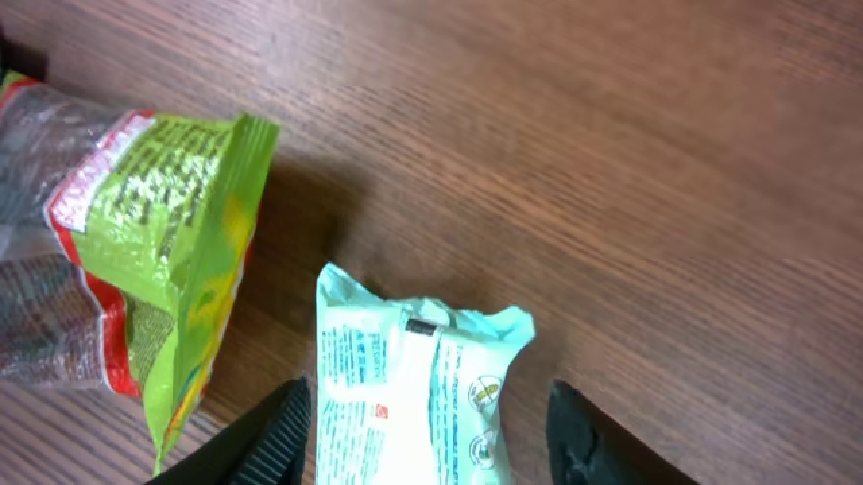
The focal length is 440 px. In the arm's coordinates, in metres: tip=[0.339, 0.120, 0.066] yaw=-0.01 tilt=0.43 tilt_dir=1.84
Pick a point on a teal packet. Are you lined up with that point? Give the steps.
Teal packet: at (414, 356)
Spot straight below the gripper: (443, 351)
Gap right in the image: about -0.009 m
Gap up in the image: about -0.002 m
Image right, in the arm's axes = (cos(yaw), sin(yaw)) = (cos(-0.01), sin(-0.01)) = (1.000, -0.010)
Image up, in the arm's axes = (-sin(yaw), cos(yaw)) = (0.010, 1.000)
Move = gap right * image right + gap up * image up = -0.009 * (1.000, -0.010) + (-0.002) * (0.010, 1.000) = (-0.009, -0.002) m
Goal = tip + move = (0.339, 0.120) + (-0.009, -0.002) = (0.330, 0.118) m
Length of the move = sqrt((-0.009)^2 + (-0.002)^2) = 0.009 m
Lined up (within 0.02 m)? 0.009 < 0.02, so yes
